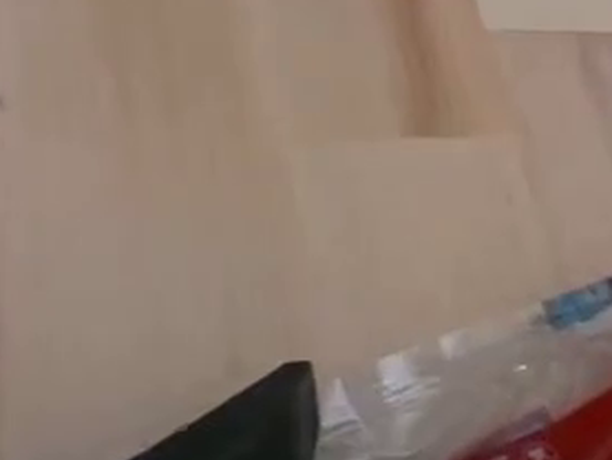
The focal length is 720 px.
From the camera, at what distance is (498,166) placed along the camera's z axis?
0.126m

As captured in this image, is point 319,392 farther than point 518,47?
No

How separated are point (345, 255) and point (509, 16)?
0.064m

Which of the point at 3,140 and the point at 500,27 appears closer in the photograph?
the point at 3,140

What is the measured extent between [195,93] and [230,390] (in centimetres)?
4.9

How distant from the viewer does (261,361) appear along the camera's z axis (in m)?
0.106

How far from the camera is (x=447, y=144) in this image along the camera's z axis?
0.126 meters

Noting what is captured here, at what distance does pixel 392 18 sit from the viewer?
0.443 feet

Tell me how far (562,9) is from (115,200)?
0.315ft

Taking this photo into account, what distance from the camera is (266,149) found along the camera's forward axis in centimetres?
12.0

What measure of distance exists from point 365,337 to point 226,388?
2.2 centimetres

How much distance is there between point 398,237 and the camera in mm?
117

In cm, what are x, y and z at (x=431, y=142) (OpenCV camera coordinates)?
(2.3, -1.5, 12.6)

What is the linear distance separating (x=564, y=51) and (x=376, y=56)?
1.58 inches

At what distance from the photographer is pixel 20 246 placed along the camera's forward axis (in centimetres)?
10.8

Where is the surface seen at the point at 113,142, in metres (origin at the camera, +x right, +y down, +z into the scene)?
(-0.029, -0.013, 0.117)

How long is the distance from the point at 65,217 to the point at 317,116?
0.043 metres

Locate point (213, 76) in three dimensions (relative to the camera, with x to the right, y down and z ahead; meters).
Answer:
(-0.014, -0.025, 0.124)

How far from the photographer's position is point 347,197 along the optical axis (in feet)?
0.390

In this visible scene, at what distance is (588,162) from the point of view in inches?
5.10

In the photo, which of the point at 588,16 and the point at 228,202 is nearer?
the point at 228,202
